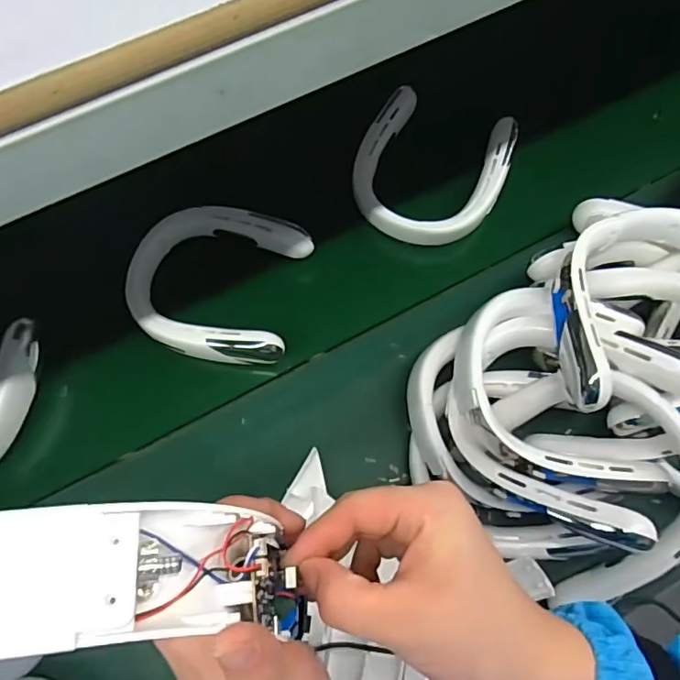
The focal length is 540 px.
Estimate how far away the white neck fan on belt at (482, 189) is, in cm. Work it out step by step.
Edges: (414, 90), (373, 226)
Physical size ≈ 18.2 cm
Size in pixels = √((414 - 373)² + (226 - 90)²) = 142 px
Distance = focal length · physical size / size in pixels = 540 · 18.2 / 142 = 69.2 cm
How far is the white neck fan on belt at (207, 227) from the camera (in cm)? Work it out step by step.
Edges: (125, 297), (284, 344)
Physical size ≈ 19.9 cm
Size in pixels = √((284 - 125)² + (344 - 297)²) = 166 px
Distance = focal length · physical size / size in pixels = 540 · 19.9 / 166 = 64.7 cm
